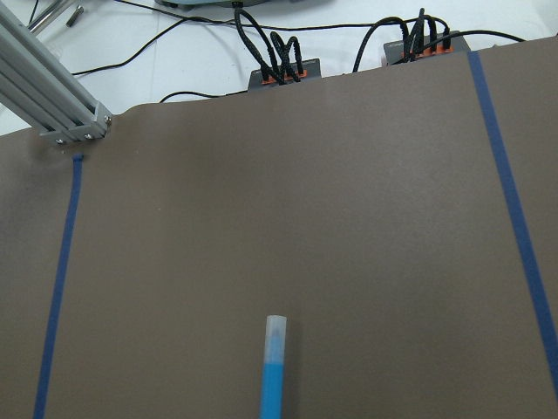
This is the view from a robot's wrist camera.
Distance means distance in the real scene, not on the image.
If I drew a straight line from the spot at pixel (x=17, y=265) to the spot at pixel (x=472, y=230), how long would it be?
about 41.7 cm
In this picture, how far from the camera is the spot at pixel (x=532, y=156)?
about 33.0 cm
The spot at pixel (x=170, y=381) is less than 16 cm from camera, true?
no
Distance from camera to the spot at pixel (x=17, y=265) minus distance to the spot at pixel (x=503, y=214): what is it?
about 7.5 cm
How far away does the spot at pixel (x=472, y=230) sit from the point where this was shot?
about 31.8 cm
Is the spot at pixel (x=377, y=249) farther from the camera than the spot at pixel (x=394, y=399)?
yes
